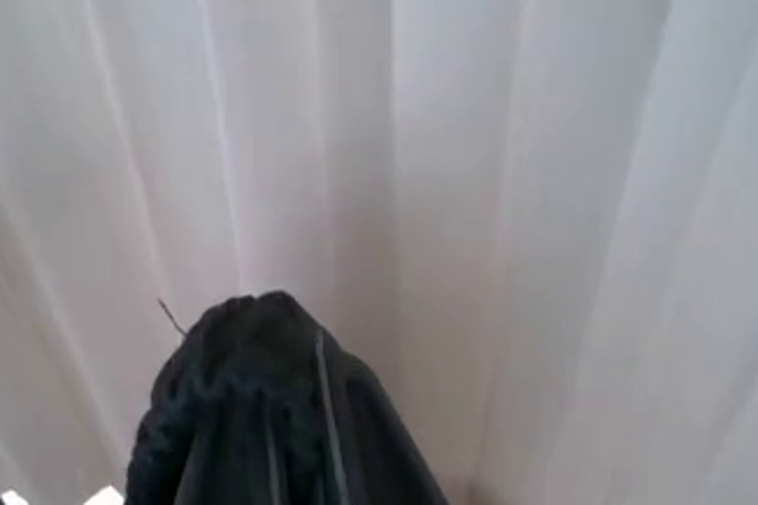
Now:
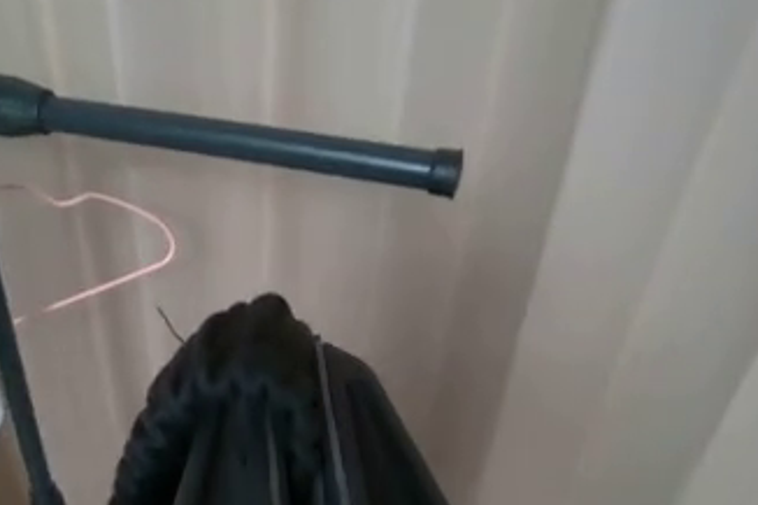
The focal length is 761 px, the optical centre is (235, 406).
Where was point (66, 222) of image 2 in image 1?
out of view
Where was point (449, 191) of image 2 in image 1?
out of view
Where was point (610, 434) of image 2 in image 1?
[527, 36]
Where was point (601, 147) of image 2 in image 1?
out of view
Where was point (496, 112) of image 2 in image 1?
out of view
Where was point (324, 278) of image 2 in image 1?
out of view
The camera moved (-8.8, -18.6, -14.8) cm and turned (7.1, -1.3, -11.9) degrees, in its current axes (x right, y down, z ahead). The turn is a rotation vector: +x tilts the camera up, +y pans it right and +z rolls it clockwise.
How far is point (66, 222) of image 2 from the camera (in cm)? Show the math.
In image 1: out of view, so can't triangulate
Estimated depth ≈ 79.9 cm
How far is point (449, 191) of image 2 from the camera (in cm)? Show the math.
In image 1: out of view, so can't triangulate
Estimated depth ≈ 36.3 cm
